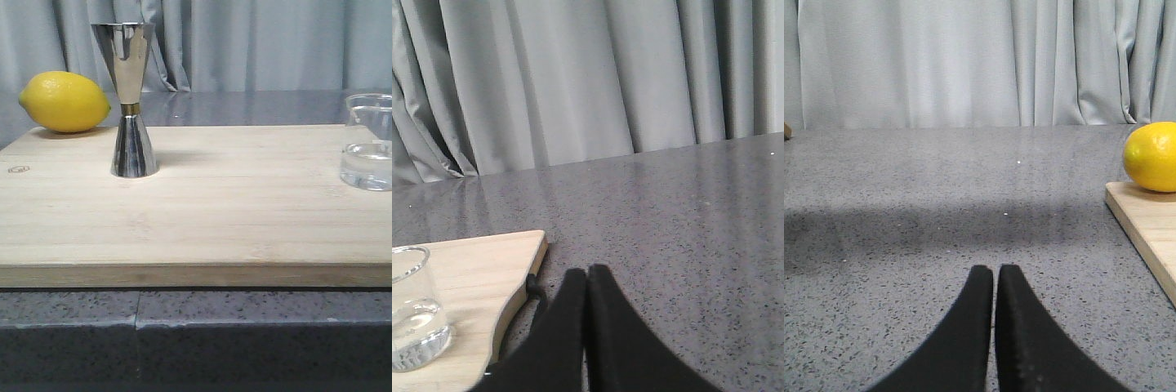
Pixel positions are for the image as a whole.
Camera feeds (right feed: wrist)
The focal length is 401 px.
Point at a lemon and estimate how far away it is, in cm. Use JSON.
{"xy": [1167, 156], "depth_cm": 34.1}
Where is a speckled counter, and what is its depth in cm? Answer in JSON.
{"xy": [898, 229], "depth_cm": 35.8}
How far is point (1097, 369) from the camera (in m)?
0.066
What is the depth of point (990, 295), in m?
0.096
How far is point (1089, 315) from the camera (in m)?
0.250
